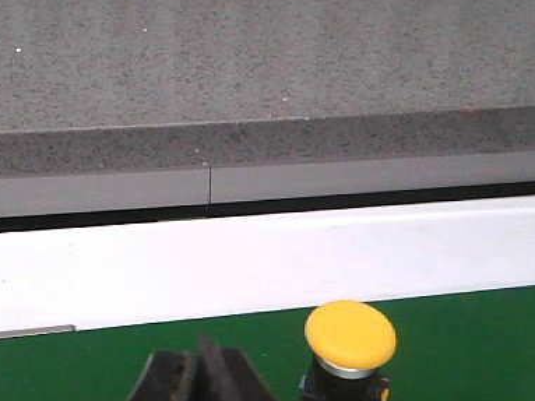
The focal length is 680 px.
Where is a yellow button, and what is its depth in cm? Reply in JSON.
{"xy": [351, 334], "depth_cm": 31.0}
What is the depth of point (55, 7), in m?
0.719
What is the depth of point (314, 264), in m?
0.547
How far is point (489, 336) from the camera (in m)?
0.395
